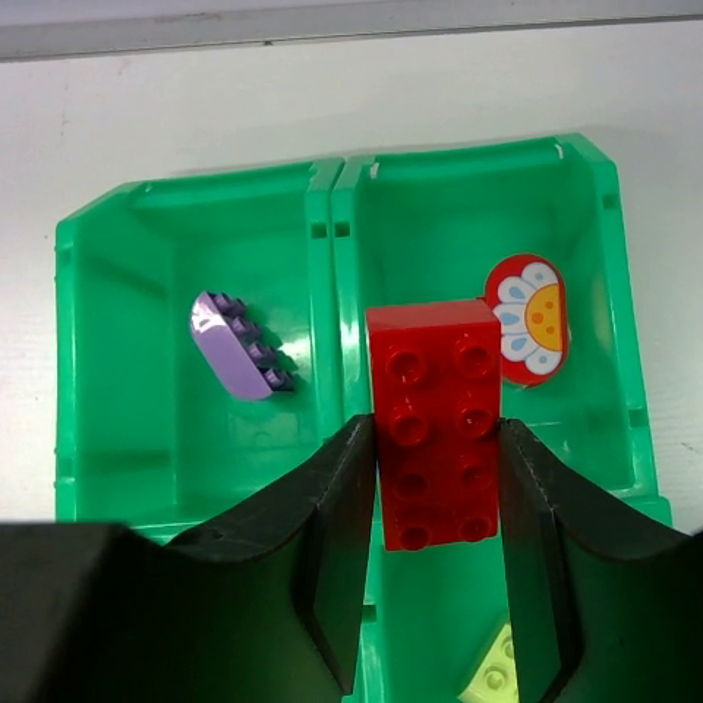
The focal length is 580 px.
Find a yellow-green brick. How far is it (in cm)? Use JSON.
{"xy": [492, 677], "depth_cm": 26.3}
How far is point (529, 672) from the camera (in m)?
0.091
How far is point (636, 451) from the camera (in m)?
0.222
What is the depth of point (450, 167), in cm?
28.2
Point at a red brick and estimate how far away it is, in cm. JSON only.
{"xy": [434, 359], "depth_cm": 13.6}
